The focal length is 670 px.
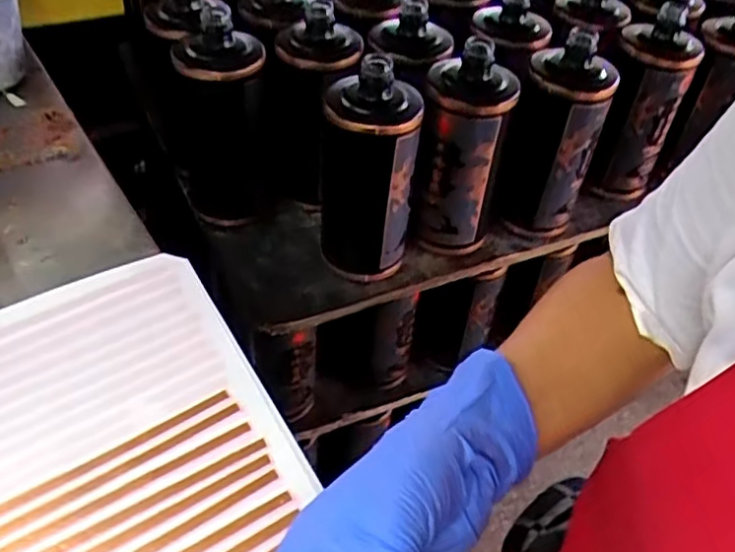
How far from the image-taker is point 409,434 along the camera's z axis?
0.29m

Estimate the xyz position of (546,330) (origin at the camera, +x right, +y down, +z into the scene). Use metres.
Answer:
(0.094, 0.029, 0.352)

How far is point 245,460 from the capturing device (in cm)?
37.5

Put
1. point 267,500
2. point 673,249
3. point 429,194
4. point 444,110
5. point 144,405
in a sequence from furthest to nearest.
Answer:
point 429,194 > point 444,110 > point 144,405 > point 267,500 > point 673,249

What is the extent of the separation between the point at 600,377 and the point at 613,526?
0.236 ft

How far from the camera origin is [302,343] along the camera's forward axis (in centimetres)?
67.0

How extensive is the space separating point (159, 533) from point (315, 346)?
349 millimetres

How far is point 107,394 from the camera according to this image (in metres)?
0.41

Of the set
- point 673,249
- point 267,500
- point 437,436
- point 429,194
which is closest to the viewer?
point 437,436

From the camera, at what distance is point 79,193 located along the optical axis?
0.56 m

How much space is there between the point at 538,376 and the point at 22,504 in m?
0.28

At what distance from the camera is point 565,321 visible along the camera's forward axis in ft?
1.17

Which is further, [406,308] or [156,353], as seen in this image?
[406,308]

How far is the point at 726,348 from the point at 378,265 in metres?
0.37

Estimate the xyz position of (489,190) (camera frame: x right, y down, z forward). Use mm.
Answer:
(110, -77, 608)

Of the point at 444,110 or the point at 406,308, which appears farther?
the point at 406,308

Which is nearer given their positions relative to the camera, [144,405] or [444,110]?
[144,405]

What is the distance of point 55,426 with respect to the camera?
1.288 ft

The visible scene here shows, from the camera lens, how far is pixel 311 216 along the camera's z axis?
2.271 ft

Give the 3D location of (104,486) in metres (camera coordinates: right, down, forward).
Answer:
(-0.142, 0.114, 0.365)

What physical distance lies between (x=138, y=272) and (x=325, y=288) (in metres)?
0.19

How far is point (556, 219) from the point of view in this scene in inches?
26.92

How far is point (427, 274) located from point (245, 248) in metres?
0.18
